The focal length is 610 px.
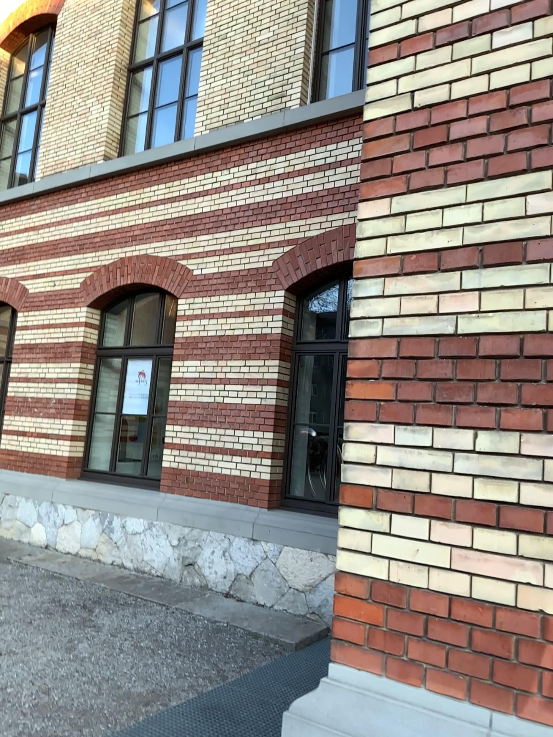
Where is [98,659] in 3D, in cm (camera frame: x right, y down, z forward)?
(-121, 203, 416)

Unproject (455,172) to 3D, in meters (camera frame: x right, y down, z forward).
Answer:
(0.58, -0.61, 1.98)

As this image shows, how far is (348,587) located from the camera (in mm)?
1979

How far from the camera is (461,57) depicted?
204cm

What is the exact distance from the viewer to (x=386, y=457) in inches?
77.5

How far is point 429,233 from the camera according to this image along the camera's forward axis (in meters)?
2.00

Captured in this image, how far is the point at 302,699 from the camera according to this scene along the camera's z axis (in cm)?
192

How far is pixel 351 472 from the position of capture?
203 cm

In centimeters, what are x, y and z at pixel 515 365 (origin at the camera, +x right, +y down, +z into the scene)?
(69, 1, 177)

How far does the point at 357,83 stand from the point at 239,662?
3.90 metres

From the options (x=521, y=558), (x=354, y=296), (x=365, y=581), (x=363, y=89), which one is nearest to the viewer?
(x=521, y=558)

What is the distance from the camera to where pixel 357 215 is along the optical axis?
2193 mm

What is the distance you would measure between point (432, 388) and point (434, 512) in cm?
38

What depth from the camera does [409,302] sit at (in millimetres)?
2004

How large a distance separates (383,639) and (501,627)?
14.6 inches

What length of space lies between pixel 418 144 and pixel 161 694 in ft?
12.3

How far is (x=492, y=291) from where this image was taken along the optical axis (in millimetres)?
1846

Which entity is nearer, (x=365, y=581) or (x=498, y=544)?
(x=498, y=544)

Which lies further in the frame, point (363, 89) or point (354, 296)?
point (363, 89)

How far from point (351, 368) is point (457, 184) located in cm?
69

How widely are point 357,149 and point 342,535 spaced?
1.42 meters

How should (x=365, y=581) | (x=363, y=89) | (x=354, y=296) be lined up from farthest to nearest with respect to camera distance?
(x=363, y=89)
(x=354, y=296)
(x=365, y=581)
